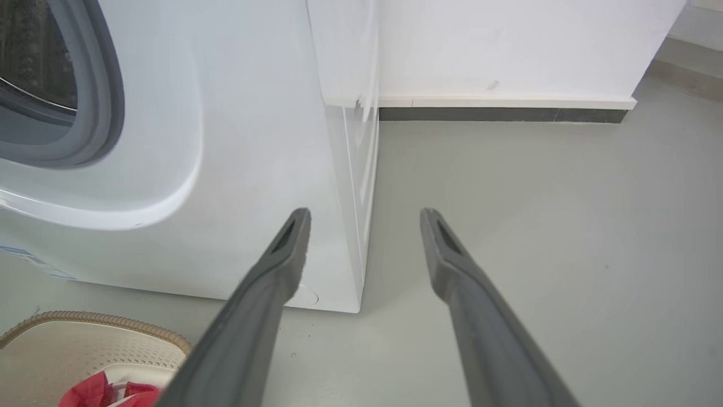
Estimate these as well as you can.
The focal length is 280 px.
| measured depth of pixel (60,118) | 29 cm |
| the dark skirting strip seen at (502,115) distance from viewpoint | 77 cm |
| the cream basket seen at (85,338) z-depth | 37 cm |
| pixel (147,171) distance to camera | 27 cm |
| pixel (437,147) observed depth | 74 cm |
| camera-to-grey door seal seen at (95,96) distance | 20 cm |
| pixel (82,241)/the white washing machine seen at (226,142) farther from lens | pixel (82,241) |
